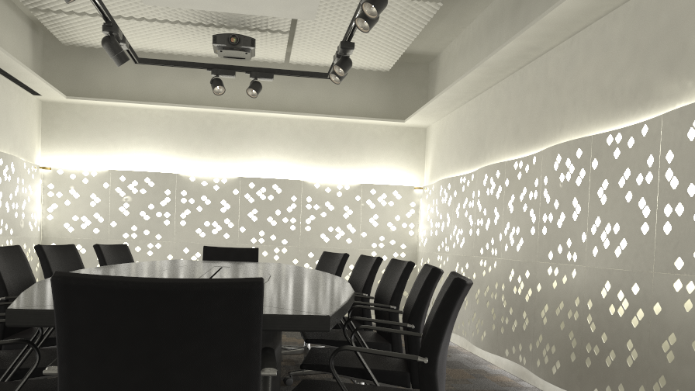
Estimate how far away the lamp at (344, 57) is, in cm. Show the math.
Edge pixels: (350, 41), (339, 77)
Physical size ≈ 24.0 cm
Size in pixels = √((350 − 339)² + (77 − 41)²) = 38 px
Focal length ≈ 690 px
Depth = focal length × physical size / size in pixels = 690 × 24.0 / 38 = 435.8 cm
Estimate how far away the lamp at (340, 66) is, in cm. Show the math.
Edge pixels: (347, 55), (335, 84)
Physical size ≈ 20.9 cm
Size in pixels = √((347 − 335)² + (84 − 55)²) = 31 px
Depth = focal length × physical size / size in pixels = 690 × 20.9 / 31 = 465.2 cm
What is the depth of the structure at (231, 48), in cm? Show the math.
Edge pixels: (212, 44), (255, 48)
Physical size ≈ 33.7 cm
Size in pixels = √((255 − 212)² + (48 − 44)²) = 43 px
Depth = focal length × physical size / size in pixels = 690 × 33.7 / 43 = 540.8 cm
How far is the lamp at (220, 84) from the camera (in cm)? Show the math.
Edge pixels: (221, 69), (221, 95)
Physical size ≈ 19.4 cm
Size in pixels = 95 − 69 = 26 px
Depth = focal length × physical size / size in pixels = 690 × 19.4 / 26 = 514.8 cm
